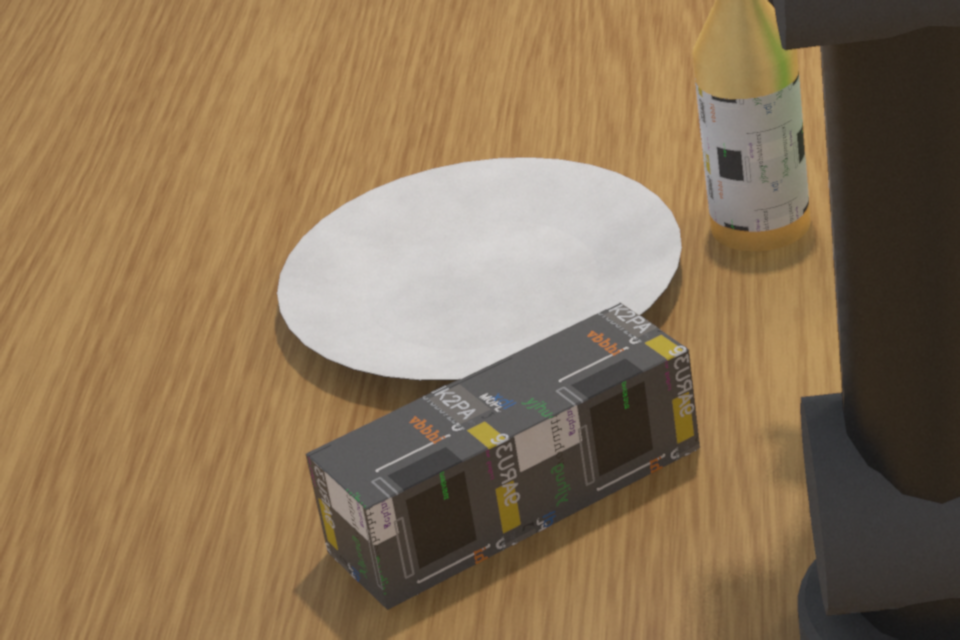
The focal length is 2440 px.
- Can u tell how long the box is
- 0.23 meters
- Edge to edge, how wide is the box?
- 0.10 meters
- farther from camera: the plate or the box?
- the plate
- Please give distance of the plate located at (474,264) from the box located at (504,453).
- 0.30 meters
